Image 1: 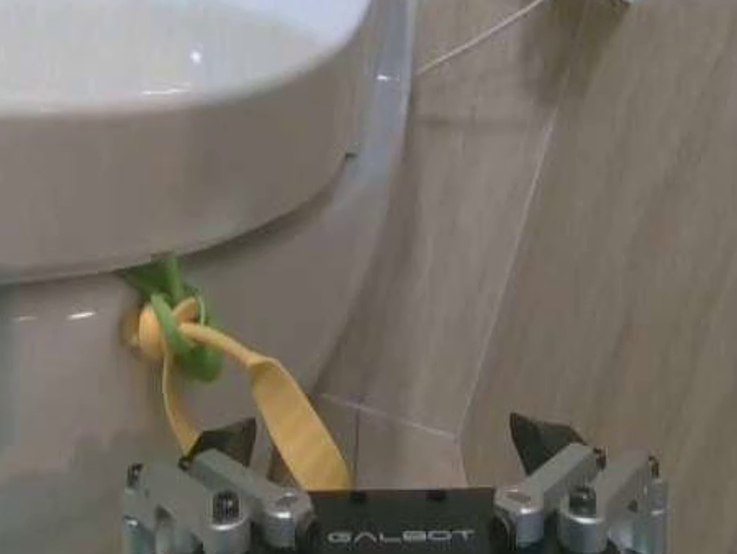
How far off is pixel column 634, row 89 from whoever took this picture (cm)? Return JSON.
{"answer_cm": 57.9}
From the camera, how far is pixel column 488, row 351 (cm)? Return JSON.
{"answer_cm": 85.0}
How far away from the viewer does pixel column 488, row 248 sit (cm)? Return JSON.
{"answer_cm": 81.5}
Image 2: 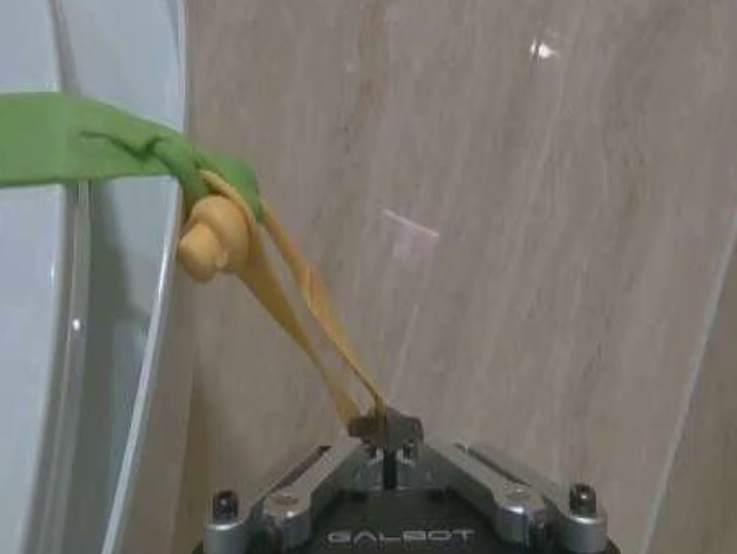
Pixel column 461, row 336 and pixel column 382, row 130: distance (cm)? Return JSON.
{"answer_cm": 17.1}
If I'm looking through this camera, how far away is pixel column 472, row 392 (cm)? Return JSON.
{"answer_cm": 52.5}
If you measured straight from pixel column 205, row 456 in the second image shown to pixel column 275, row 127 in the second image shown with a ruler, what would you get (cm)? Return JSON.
{"answer_cm": 24.4}
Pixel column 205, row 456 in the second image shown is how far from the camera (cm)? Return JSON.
{"answer_cm": 48.5}
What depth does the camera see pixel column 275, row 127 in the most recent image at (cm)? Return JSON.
{"answer_cm": 51.8}
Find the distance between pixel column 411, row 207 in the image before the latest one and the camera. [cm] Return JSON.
{"answer_cm": 80.3}
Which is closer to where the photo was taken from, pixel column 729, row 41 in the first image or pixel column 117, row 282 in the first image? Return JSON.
{"answer": "pixel column 117, row 282 in the first image"}
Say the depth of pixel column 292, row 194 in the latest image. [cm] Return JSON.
{"answer_cm": 51.8}
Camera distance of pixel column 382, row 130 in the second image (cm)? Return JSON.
{"answer_cm": 52.0}
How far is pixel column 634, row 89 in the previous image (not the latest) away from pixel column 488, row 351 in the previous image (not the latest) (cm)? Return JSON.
{"answer_cm": 37.9}
